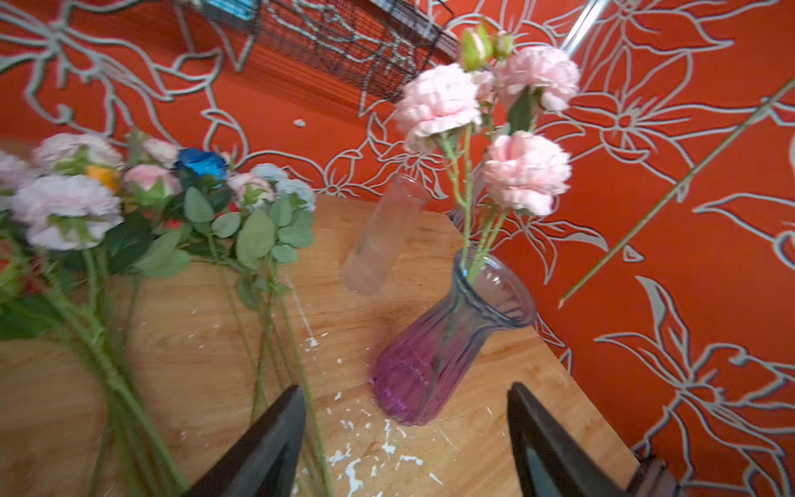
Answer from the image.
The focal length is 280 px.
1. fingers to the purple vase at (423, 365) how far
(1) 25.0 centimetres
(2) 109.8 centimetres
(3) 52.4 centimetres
1
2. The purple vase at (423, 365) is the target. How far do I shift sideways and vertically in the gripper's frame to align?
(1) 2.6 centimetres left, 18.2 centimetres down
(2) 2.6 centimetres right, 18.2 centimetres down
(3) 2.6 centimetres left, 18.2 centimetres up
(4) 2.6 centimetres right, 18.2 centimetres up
2
